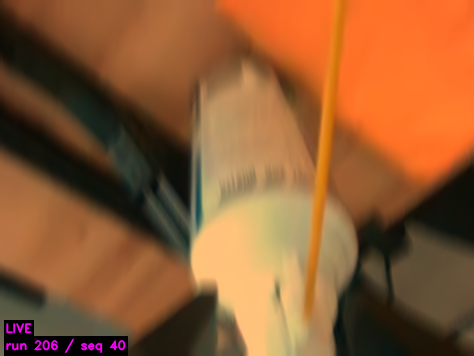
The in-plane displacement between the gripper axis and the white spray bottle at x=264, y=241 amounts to 0.2cm left and 0.0cm up.
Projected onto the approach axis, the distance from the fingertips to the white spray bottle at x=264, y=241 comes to 4.5cm.
